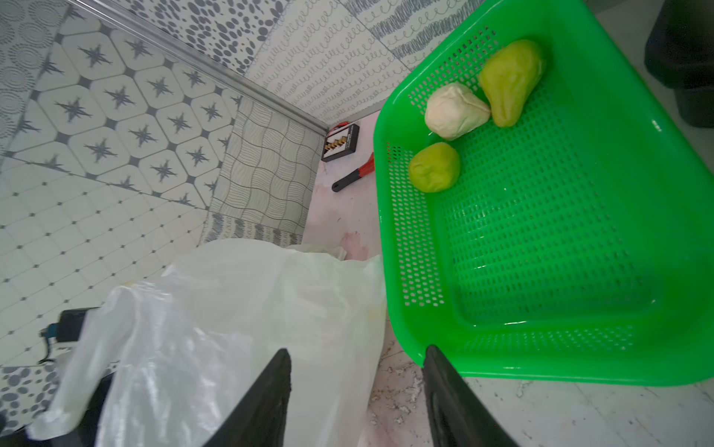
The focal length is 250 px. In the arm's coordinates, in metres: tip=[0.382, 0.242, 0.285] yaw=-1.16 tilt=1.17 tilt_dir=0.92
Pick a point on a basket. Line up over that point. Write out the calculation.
Basket: at (549, 267)
Spot straight below the gripper: (520, 359)
Gap right in the picture: about 0.022 m
Gap up in the picture: about 0.082 m
Picture right, in the arm's axes = (cos(yaw), sin(yaw)) = (cos(-1.16), sin(-1.16)) = (0.399, -0.917)
Picture up, in the arm's axes = (-sin(yaw), cos(yaw)) = (0.917, 0.399)
Move = gap right * picture right + gap up * picture up = 0.022 * (0.399, -0.917) + 0.082 * (0.917, 0.399) = (0.084, 0.013) m
Goal = tip + move = (0.382, 0.242) + (0.084, 0.013) = (0.466, 0.255) m
Length of the move = sqrt(0.084^2 + 0.013^2) = 0.085 m
Lined up before moving (within 0.02 m)? 0.085 >= 0.02, so no
